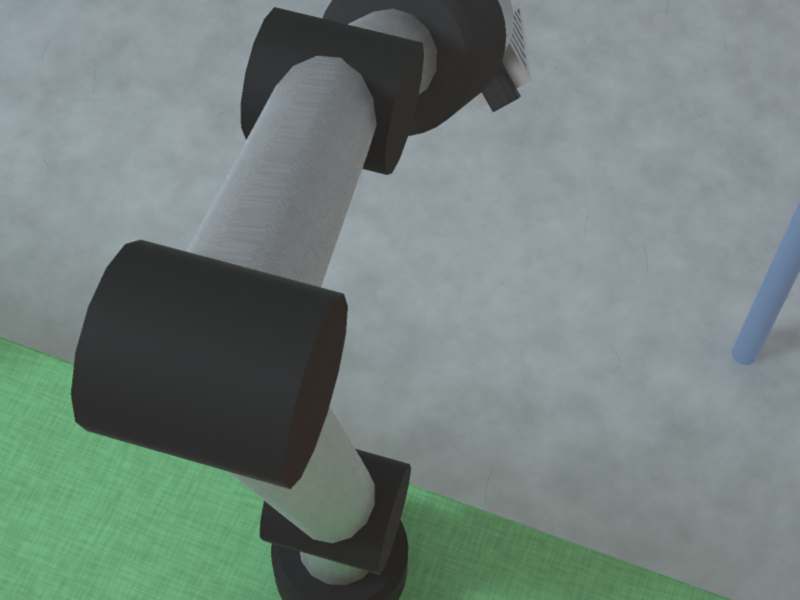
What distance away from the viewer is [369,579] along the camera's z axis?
70.9 centimetres

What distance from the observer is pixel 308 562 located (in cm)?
69.7

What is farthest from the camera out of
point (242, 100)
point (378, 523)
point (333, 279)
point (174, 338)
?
point (333, 279)

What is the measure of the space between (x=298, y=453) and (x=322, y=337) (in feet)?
0.105

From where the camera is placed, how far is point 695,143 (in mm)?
1711

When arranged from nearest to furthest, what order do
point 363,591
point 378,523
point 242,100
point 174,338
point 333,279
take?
point 174,338, point 242,100, point 378,523, point 363,591, point 333,279

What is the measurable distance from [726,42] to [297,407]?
153.6 centimetres

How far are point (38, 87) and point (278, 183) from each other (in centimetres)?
138.6

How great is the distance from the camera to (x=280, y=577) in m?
0.711

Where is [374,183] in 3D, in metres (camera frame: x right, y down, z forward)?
(-0.030, -0.135, 1.677)

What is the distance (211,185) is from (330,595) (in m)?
1.023

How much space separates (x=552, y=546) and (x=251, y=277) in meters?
0.427

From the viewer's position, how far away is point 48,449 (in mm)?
779

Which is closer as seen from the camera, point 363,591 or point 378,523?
point 378,523

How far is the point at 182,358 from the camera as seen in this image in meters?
0.353

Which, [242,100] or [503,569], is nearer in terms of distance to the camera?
[242,100]

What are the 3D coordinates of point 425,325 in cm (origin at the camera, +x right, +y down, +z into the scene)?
(2.8, 2.8, 158.5)

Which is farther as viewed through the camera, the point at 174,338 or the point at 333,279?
the point at 333,279

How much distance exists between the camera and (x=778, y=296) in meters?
1.436

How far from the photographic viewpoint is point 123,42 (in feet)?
5.825

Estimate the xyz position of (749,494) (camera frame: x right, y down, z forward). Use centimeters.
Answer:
(36.0, 20.0, 149.1)

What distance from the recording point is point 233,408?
352 millimetres

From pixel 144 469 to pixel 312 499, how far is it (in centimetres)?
28.5
